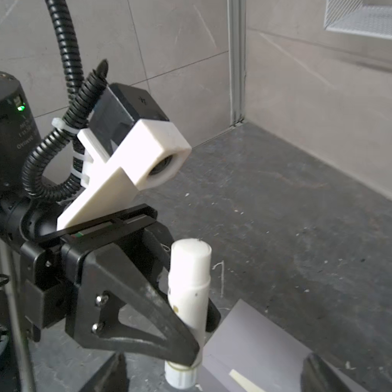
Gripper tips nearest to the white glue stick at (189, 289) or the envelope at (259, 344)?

The white glue stick.

